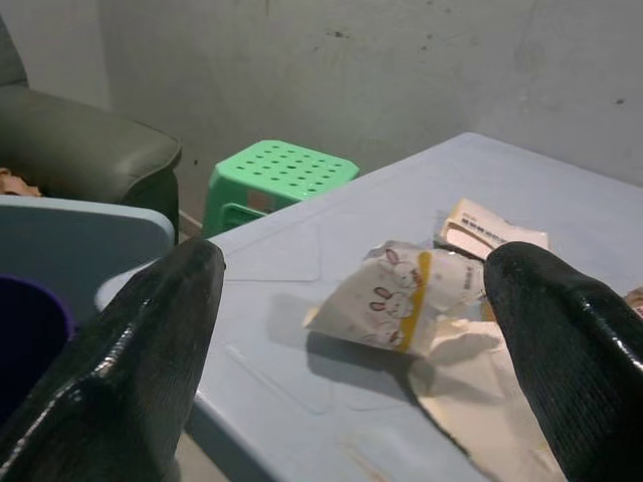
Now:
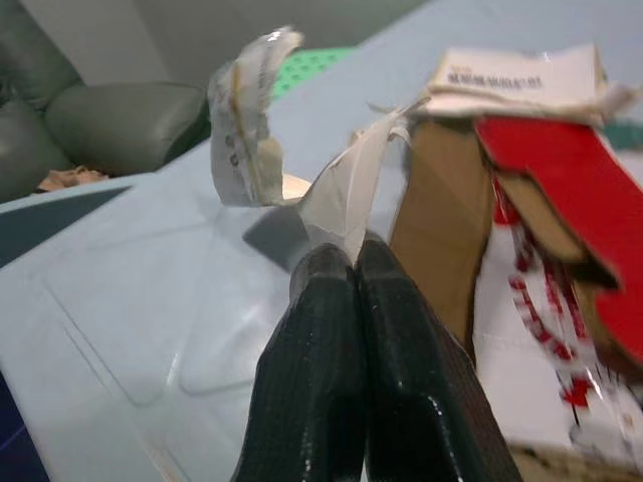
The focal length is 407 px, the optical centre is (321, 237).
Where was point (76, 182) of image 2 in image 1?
[5, 185]
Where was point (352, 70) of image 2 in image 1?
[376, 188]
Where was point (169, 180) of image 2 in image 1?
[259, 240]
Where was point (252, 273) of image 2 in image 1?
hidden
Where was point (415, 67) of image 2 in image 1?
[424, 201]
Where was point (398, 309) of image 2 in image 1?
on the gripper
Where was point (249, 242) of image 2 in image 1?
hidden
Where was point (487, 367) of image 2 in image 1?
hidden
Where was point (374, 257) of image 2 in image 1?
on the gripper
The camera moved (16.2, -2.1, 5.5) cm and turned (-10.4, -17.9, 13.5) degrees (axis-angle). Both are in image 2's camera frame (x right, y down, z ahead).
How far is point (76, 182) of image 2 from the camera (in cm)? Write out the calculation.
In image 1: (5, 185)
Lens distortion: small
With the camera's turn undone = (5, 185) rotated by (10.4, 17.9, -13.5) degrees = (158, 175)
Parallax in x = 158 - 76 = 82 px
Pixels from centre = 158 - 321 = -163 px
Depth = (focal length * move right - pixels from centre * move ahead) / parallax = (407 * 16.2 - (-163) * 5.5) / 82 = (6593.4 - (-896.5)) / 82 = 7489.9 / 82 = 91.3 cm
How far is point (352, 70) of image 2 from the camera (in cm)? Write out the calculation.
In image 1: (376, 188)
Lens distortion: small
With the camera's turn undone = (376, 188) rotated by (10.4, 17.9, -13.5) degrees = (496, 72)
Parallax in x = 496 - 352 = 144 px
Pixels from centre = 496 - 321 = 175 px
Depth = (focal length * move right - pixels from centre * move ahead) / parallax = (407 * 16.2 - 175 * 5.5) / 144 = (6593.4 - 962.5) / 144 = 5630.9 / 144 = 39.1 cm
